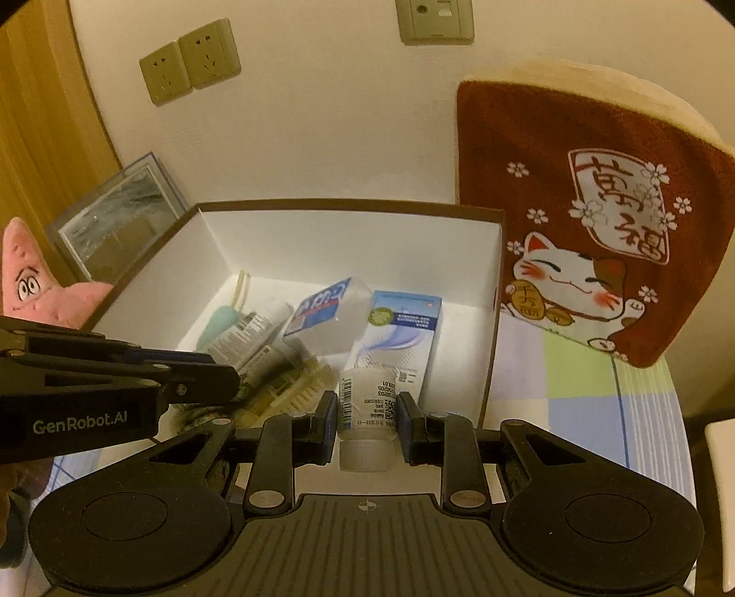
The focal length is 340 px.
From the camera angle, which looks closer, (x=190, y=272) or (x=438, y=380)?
(x=438, y=380)

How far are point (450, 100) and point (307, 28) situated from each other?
0.198 meters

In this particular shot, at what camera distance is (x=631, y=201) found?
0.175m

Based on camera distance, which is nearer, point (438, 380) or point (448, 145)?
point (438, 380)

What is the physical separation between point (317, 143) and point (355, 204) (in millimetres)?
195

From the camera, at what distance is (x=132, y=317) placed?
0.989 ft

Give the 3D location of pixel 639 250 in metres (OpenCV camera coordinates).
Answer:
(0.204, -0.050, 0.193)

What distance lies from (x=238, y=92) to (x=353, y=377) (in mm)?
439

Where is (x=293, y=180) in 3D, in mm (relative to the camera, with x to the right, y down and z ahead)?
(-108, -202, 470)

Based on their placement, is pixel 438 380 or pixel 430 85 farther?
pixel 430 85

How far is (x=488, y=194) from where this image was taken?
25.5 centimetres

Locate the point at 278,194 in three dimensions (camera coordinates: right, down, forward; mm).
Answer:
(-135, -189, 491)

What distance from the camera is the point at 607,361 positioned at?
26.9cm

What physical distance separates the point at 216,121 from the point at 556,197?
45.2 centimetres

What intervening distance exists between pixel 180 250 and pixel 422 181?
0.322 m

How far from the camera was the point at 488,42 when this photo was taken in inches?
10.92

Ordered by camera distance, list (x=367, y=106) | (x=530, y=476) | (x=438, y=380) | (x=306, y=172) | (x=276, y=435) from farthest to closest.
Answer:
(x=306, y=172)
(x=367, y=106)
(x=438, y=380)
(x=276, y=435)
(x=530, y=476)

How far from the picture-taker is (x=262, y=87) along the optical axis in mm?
364

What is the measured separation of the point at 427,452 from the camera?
9.6 centimetres

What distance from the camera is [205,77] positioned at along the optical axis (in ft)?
1.150

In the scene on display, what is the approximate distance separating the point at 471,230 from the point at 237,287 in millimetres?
293

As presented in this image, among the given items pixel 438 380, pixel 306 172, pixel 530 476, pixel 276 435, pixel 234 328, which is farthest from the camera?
pixel 306 172

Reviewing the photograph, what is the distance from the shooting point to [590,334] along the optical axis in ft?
0.888
